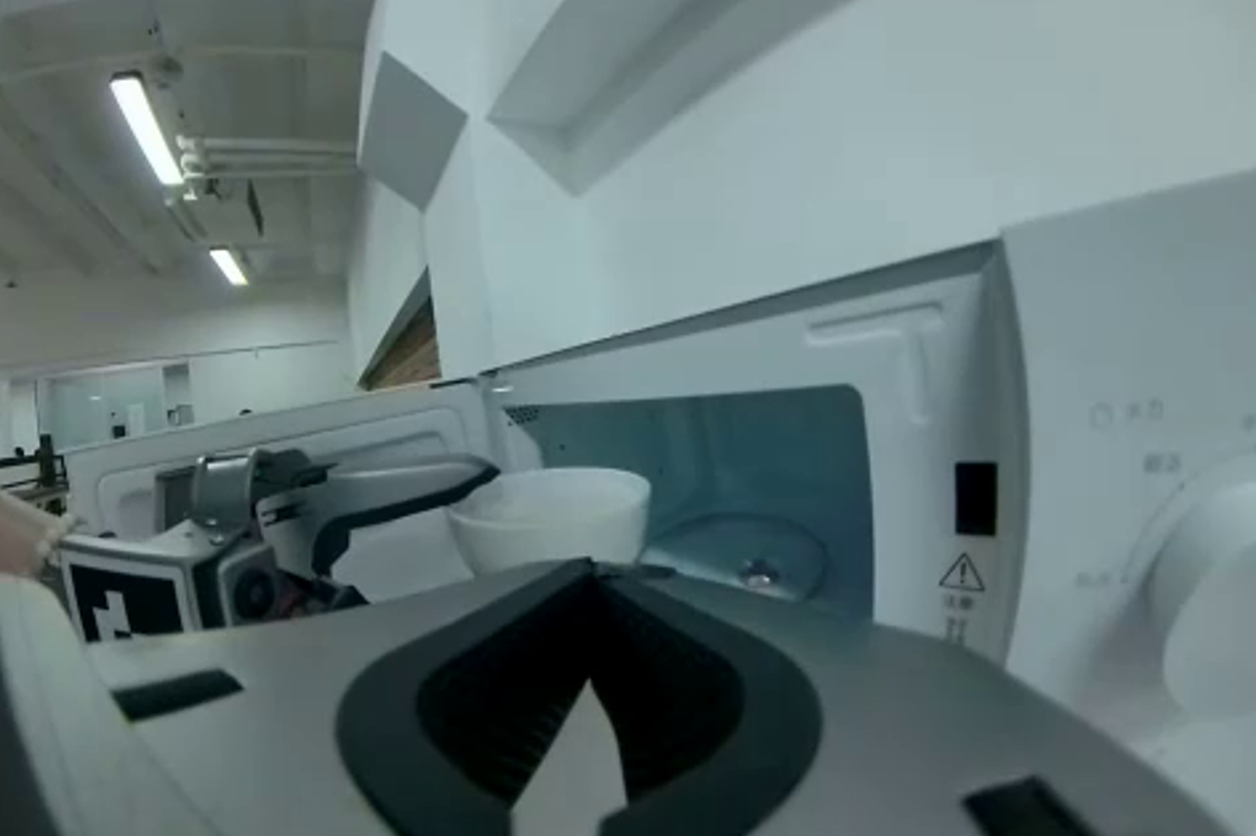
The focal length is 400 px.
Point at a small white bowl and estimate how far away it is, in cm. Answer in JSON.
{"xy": [509, 504], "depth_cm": 19.4}
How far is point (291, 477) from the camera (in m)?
0.158
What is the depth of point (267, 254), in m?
3.511
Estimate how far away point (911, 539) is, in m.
0.095
